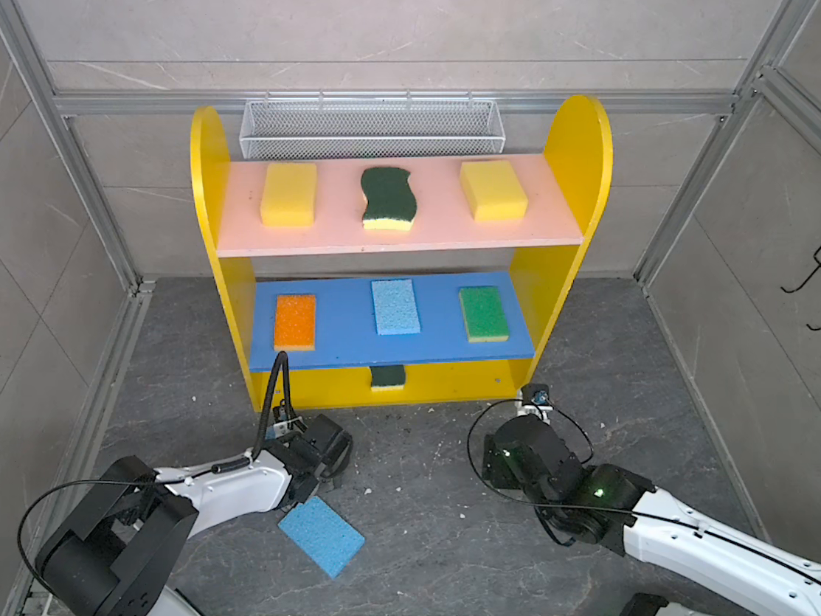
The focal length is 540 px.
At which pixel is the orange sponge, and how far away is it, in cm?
(295, 316), 94.7 cm
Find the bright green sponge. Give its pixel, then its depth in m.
(485, 318), 0.944 m
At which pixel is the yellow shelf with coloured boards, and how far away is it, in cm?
(396, 281), 100.8 cm
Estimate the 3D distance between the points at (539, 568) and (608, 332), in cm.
53.3
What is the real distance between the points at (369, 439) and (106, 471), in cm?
55.6
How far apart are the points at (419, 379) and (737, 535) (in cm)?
59.8
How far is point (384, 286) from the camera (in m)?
1.002
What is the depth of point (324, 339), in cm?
93.6
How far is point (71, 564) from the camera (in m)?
0.454
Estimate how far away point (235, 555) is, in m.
0.849
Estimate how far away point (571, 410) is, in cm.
101.6
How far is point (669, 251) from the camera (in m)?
1.188
